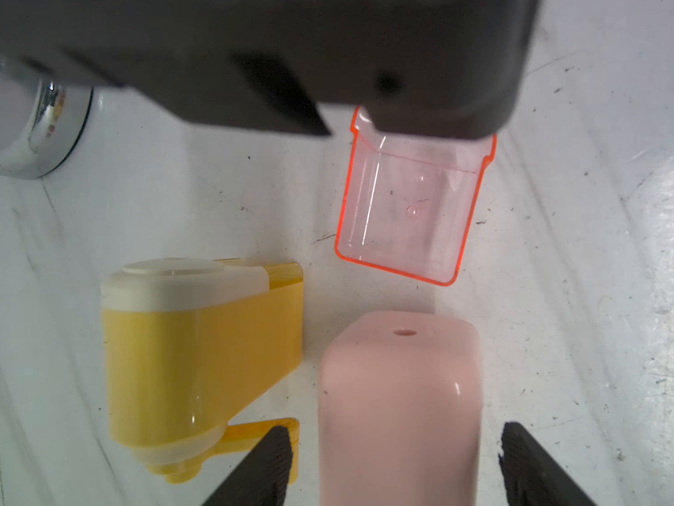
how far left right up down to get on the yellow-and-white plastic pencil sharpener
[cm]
Translate 6.9 centimeters left and 0.8 centimeters up.
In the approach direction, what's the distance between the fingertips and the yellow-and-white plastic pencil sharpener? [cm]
2.8 centimeters.
